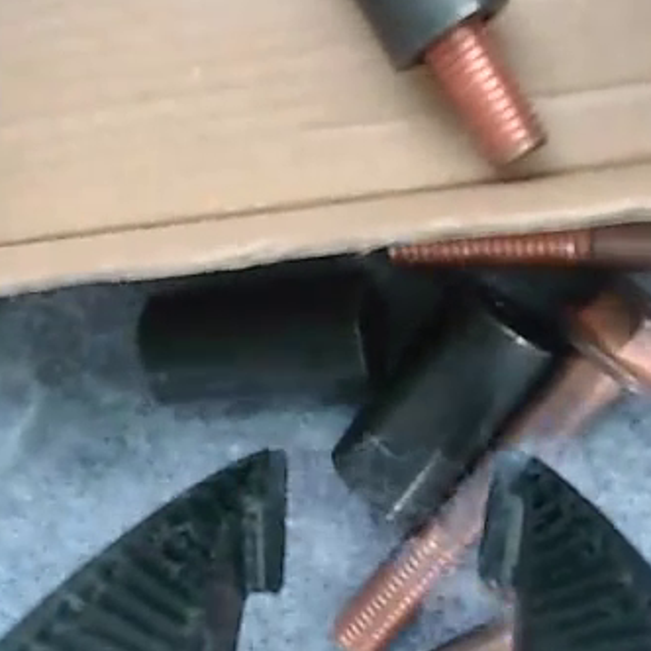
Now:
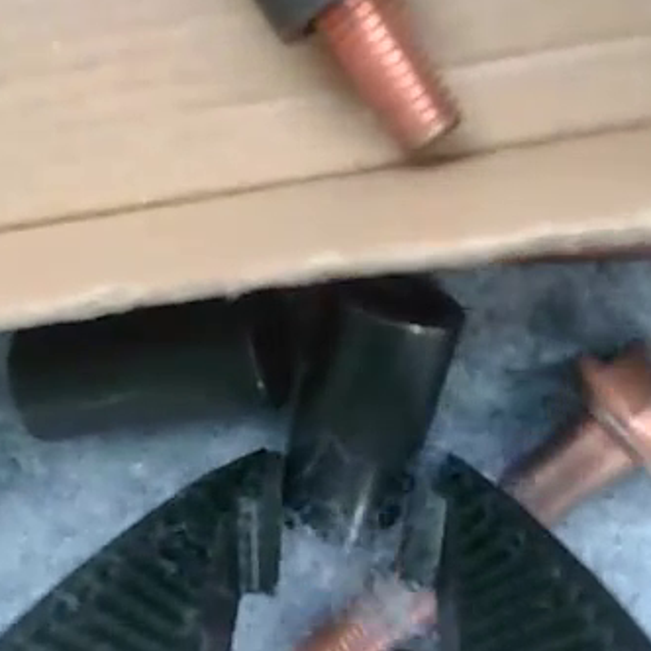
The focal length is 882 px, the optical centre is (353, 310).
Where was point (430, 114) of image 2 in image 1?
[520, 133]
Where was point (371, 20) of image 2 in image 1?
[474, 52]
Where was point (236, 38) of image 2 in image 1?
[350, 65]
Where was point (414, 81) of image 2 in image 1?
[508, 104]
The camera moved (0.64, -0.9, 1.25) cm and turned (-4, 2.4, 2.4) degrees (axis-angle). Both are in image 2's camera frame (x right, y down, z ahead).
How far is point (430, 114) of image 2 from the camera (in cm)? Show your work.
Same point in image 1: (520, 133)
Lens distortion: small
With the camera's turn undone = (520, 133) rotated by (4, -2.4, -2.4) degrees = (476, 63)
Parallax in y = 63 - 114 = -51 px
Pixels from centre = 63 - 310 = -247 px
Depth = (focal length * move down - pixels from centre * move ahead) / parallax = (882 * (-0.9) - (-247) * 1.25) / (-51) = (-793.8 - (-308.75)) / (-51) = -485.05 / (-51) = 9.5 cm
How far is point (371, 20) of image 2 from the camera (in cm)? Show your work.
Same point in image 1: (474, 52)
Lens distortion: small
With the camera's turn undone = (474, 52) rotated by (4, -2.4, -2.4) degrees = (427, -19)
Parallax in x = 427 - 371 = 56 px
Pixels from centre = 427 - 353 = 74 px
Depth = (focal length * move right - pixels from centre * move ahead) / parallax = (882 * 0.64 - 74 * 1.25) / 56 = (564.48 - 92.5) / 56 = 471.98 / 56 = 8.4 cm
